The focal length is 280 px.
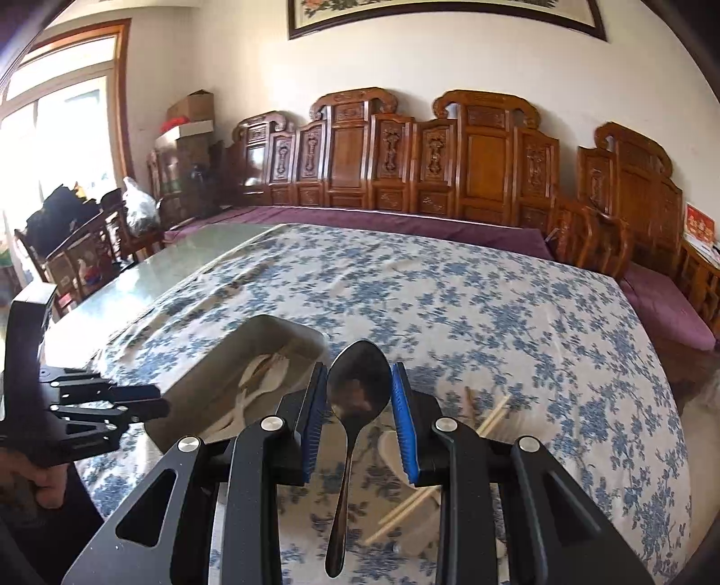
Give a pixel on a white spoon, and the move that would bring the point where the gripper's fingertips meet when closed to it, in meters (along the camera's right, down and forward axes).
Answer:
(391, 450), offset (0.027, 0.088, 0.082)

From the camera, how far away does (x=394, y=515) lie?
0.586 ft

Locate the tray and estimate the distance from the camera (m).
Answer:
[269, 328], 0.340 m

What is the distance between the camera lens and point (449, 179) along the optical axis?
3.756ft

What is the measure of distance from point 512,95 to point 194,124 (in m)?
2.00

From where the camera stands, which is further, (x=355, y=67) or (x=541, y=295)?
(x=355, y=67)

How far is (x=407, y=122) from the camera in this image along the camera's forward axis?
3.720 feet

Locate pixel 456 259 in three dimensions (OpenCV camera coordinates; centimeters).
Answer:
(21.1, -9.5, 56.4)

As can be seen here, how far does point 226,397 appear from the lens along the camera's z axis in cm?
29.0

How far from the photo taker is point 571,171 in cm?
89.0

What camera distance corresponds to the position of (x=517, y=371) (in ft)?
0.98

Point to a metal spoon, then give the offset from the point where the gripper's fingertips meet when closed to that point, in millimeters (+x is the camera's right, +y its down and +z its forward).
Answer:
(357, 391), offset (-1, 3, -9)

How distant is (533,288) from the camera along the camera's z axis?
1.497ft

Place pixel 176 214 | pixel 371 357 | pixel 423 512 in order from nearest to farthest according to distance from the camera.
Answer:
pixel 371 357 → pixel 423 512 → pixel 176 214

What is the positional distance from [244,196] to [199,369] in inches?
70.49

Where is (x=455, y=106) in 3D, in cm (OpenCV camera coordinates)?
(45.7, -93.0, 100.8)

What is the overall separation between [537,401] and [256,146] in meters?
1.97

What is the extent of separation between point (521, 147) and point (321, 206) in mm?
1097

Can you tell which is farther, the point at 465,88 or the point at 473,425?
the point at 465,88

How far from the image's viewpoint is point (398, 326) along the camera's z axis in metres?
0.39
